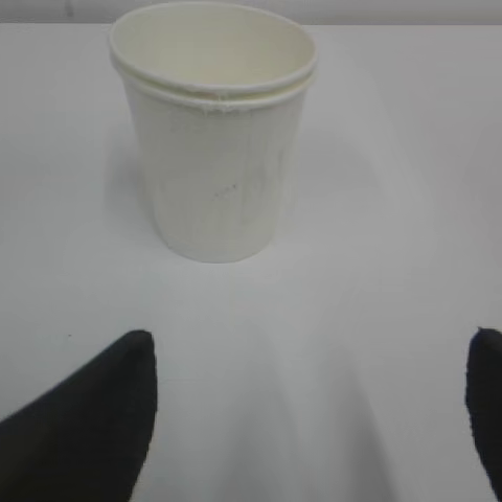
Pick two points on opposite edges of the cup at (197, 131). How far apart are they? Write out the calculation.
Actual span ~ 6.3 cm
Endpoints: (138, 147), (302, 105)
Span in pixels = sqrt((302 - 138)**2 + (147 - 105)**2) = 169 px
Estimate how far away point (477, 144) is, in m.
0.309
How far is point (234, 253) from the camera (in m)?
0.215
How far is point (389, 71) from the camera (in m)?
0.375
